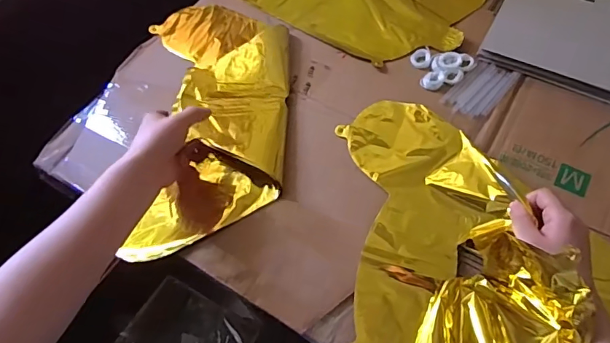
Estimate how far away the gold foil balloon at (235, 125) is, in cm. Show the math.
Endpoints: (203, 5), (166, 256)
Physical size: about 32.6 cm
Size in pixels = sqrt((203 - 166)^2 + (256 - 5)^2) = 254 px
Focal length: about 450 px
Depth = focal length * physical size / size in pixels = 450 * 32.6 / 254 = 57.8 cm
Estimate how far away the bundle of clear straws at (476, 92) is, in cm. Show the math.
Endpoints: (501, 67), (459, 113)
Physical size: about 7.9 cm
Size in pixels = sqrt((501 - 459)^2 + (113 - 67)^2) = 62 px
Depth = focal length * physical size / size in pixels = 450 * 7.9 / 62 = 57.3 cm
